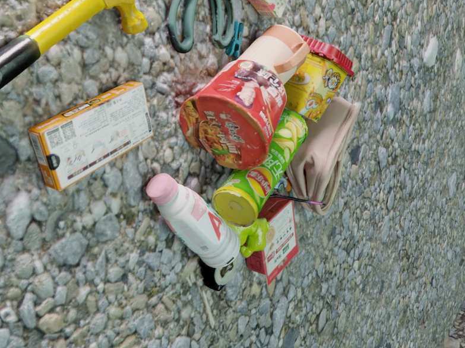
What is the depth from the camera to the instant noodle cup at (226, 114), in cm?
78.2
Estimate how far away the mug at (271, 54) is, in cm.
84.4
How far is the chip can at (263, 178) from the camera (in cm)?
85.4
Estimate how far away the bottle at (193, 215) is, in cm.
79.7
